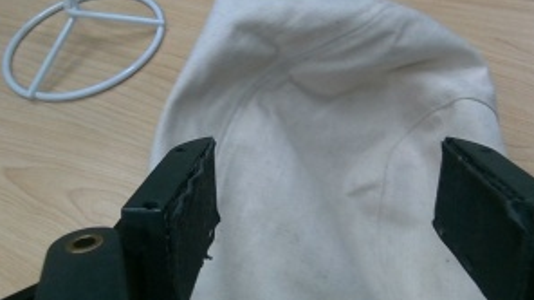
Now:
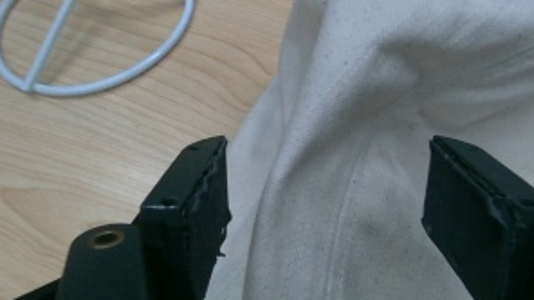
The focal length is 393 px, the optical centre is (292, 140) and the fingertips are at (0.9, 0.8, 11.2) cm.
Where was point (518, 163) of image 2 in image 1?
[388, 128]
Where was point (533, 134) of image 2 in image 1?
[393, 104]
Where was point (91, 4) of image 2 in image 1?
[83, 34]
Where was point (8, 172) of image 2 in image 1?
[10, 156]
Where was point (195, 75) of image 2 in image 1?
[161, 82]
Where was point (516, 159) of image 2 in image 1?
[385, 125]
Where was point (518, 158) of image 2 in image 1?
[387, 123]
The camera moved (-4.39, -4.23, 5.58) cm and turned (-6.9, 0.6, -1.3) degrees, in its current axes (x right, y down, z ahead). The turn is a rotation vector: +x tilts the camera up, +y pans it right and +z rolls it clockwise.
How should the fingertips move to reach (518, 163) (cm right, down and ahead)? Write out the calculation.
Same point in image 1: (388, 128)
Lens distortion: small
Without the rotation = (388, 128) rotated by (6.9, -0.6, 1.3) degrees = (385, 82)
Disparity in x = 385 - 518 = -133 px
Pixels from centre = 385 - 292 = 93 px
Depth = (focal length · move right - pixels from centre · move ahead) / disparity = (393 · (-4.39) - 93 · 5.58) / (-133) = (-1725.27 - 518.94) / (-133) = -2244.21 / (-133) = 16.9 cm
Right of the camera = (x - centre x) · depth / focal length = (518 - 292) · 16.9 / 393 = 9.7 cm
Down from the camera = (y - centre y) · depth / focal length = (163 - 140) · 16.9 / 393 = 1.0 cm
Offset = (right, down, depth) - fingertips = (9.7, 1.0, 16.9) - (0.9, 0.8, 11.2) = (8.8, 0.2, 5.7) cm
Between the fingers? no
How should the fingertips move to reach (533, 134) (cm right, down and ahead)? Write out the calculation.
Same point in image 1: (393, 104)
Lens distortion: small
Without the rotation = (393, 104) rotated by (6.9, -0.6, 1.3) degrees = (392, 58)
Disparity in x = 392 - 533 = -141 px
Pixels from centre = 392 - 292 = 100 px
Depth = (focal length · move right - pixels from centre · move ahead) / disparity = (393 · (-4.39) - 100 · 5.58) / (-141) = (-1725.27 - 558) / (-141) = -2283.27 / (-141) = 16.2 cm
Right of the camera = (x - centre x) · depth / focal length = (533 - 292) · 16.2 / 393 = 9.9 cm
Down from the camera = (y - centre y) · depth / focal length = (134 - 140) · 16.2 / 393 = -0.2 cm
Offset = (right, down, depth) - fingertips = (9.9, -0.2, 16.2) - (0.9, 0.8, 11.2) = (9.0, -1.0, 5.0) cm
Between the fingers? no
